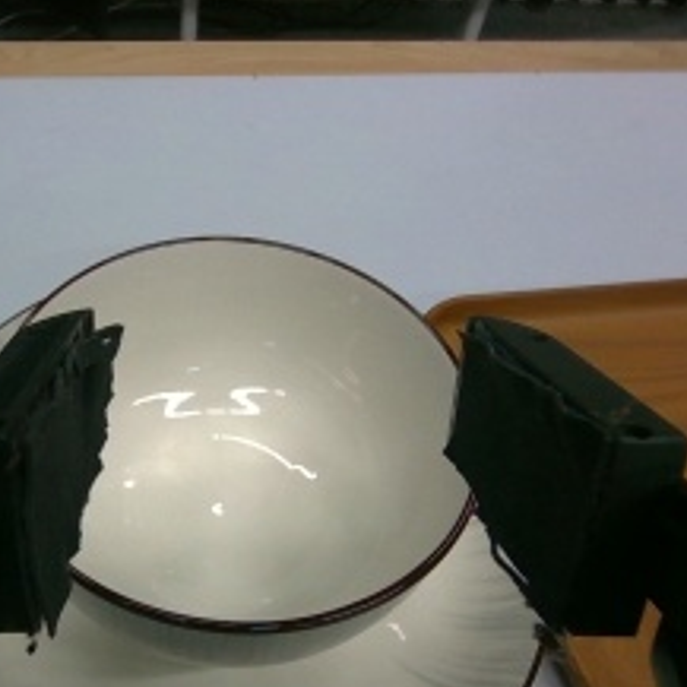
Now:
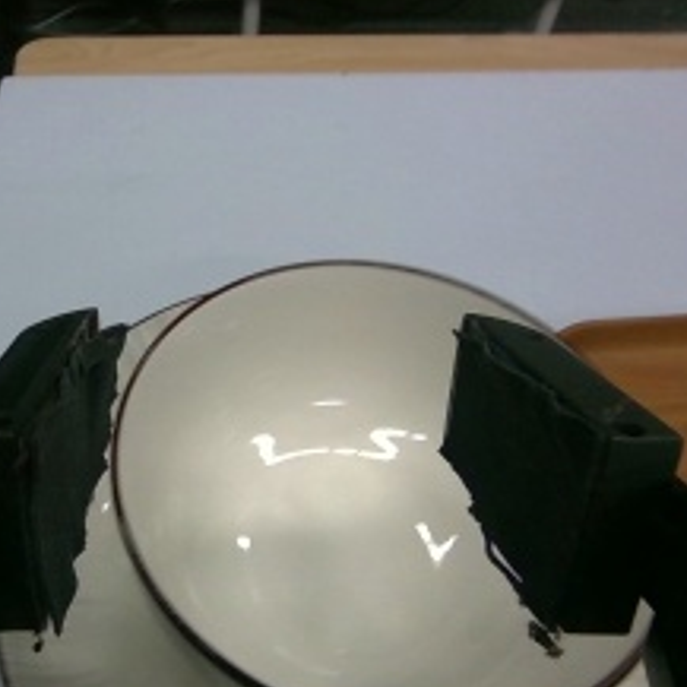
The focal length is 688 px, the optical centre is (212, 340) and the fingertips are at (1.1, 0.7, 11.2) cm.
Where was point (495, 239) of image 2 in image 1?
[390, 223]
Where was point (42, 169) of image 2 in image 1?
out of view
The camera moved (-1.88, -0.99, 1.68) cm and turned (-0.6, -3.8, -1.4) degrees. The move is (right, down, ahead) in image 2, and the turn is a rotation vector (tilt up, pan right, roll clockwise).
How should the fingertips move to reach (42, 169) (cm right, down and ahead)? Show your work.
In image 1: out of view, so can't triangulate
Depth by eye ~ 31.8 cm
Right of the camera = (x - centre x) * depth / focal length = (42 - 212) * 31.8 / 688 = -7.9 cm
Down from the camera = (y - centre y) * depth / focal length = (169 - 340) * 31.8 / 688 = -7.9 cm
From the fingertips = (right, down, depth) - fingertips = (-7.9, -7.9, 31.8) - (1.1, 0.7, 11.2) = (-9.0, -8.6, 20.6) cm
Would the fingertips close on that exact spot? no
